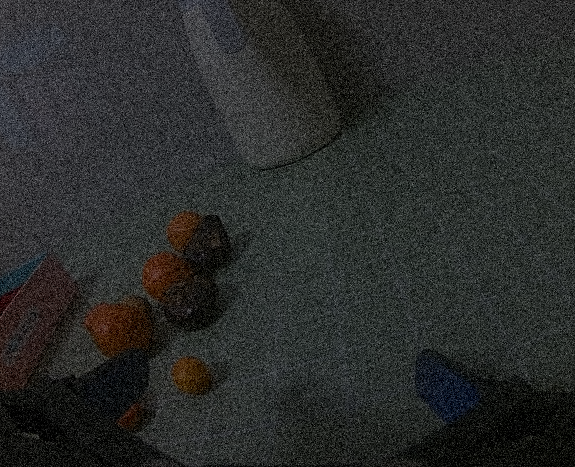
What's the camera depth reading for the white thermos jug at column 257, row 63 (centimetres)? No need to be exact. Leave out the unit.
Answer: 41
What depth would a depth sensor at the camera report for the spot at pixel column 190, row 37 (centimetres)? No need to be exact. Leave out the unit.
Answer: 42
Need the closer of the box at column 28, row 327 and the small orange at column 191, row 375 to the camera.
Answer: small orange
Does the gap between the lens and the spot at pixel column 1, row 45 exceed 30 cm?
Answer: Yes.
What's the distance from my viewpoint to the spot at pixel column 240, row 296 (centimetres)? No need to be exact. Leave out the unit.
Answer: 28
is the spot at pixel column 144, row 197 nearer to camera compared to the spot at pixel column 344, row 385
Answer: No.
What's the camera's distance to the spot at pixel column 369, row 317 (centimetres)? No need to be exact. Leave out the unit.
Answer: 21
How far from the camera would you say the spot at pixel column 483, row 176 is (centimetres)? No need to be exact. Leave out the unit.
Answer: 27
